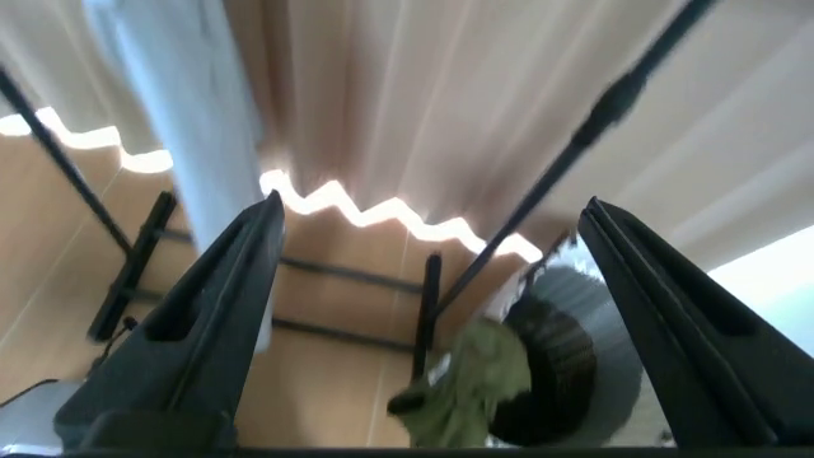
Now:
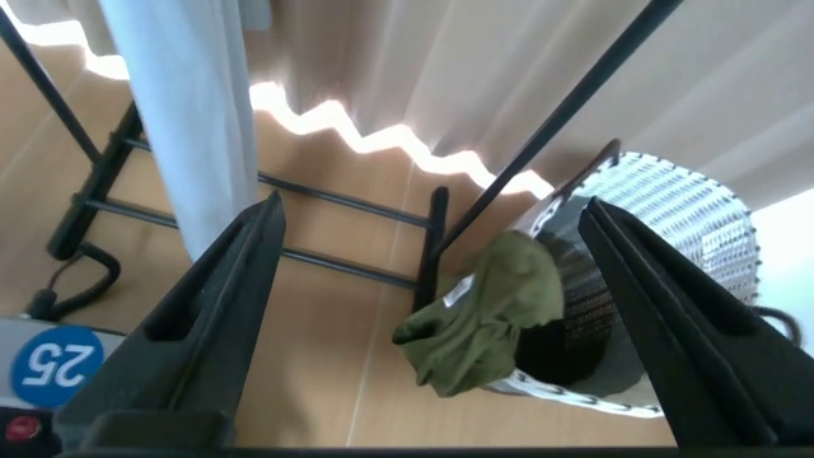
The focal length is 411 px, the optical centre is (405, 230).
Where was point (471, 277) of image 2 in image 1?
[448, 359]
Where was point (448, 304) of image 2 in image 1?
[431, 382]
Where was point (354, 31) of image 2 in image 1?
[346, 135]
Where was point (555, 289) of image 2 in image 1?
[520, 367]
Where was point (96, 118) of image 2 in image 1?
[128, 214]
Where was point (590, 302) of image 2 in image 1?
[578, 357]
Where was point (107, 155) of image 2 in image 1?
[138, 246]
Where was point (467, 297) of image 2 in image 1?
[445, 376]
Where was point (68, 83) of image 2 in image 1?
[104, 184]
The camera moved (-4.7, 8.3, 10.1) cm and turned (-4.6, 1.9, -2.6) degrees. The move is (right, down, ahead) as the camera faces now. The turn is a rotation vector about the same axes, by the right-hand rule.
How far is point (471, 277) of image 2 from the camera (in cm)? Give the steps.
Same point in image 1: (448, 359)
Lens distortion: small
Without the rotation = (448, 359) rotated by (4.6, -1.9, 2.6) degrees = (428, 325)
Shift in y = 325 − 277 = 48 px
Pixels from centre = 325 − 230 = 95 px
Depth = (focal length × move down − pixels from centre × move ahead) / shift = (411 × 8.3 − 95 × 10.1) / 48 = (3411.3 − 959.5) / 48 = 2451.8 / 48 = 51.1 cm
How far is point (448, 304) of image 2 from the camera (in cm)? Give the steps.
Same point in image 1: (431, 382)
Lens distortion: small
Without the rotation = (431, 382) rotated by (4.6, -1.9, 2.6) degrees = (411, 346)
Shift in y = 346 − 304 = 42 px
Pixels from centre = 346 − 230 = 116 px
Depth = (focal length × move down − pixels from centre × move ahead) / shift = (411 × 8.3 − 116 × 10.1) / 42 = (3411.3 − 1171.6) / 42 = 2239.7 / 42 = 53.3 cm
